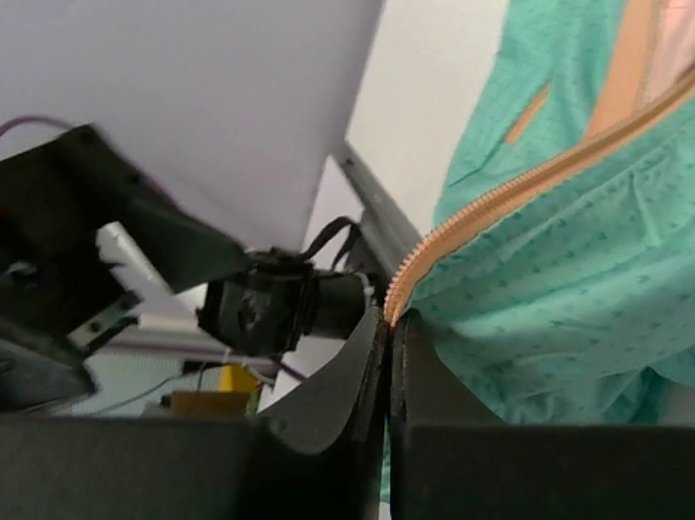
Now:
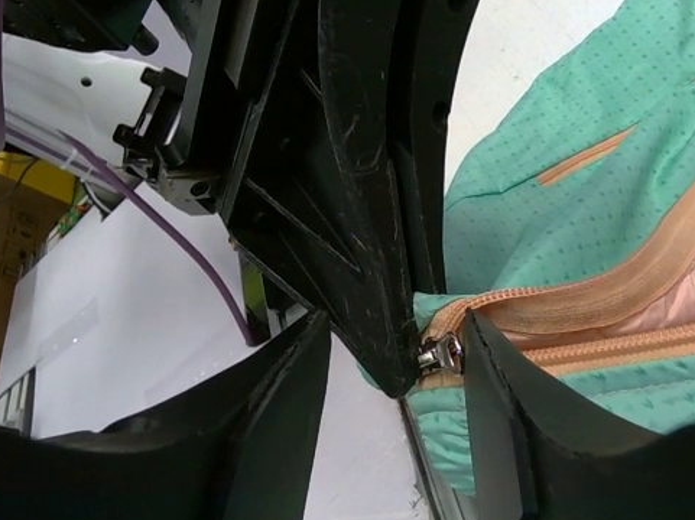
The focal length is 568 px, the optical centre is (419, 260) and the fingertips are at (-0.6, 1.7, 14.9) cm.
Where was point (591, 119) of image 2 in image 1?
[537, 67]
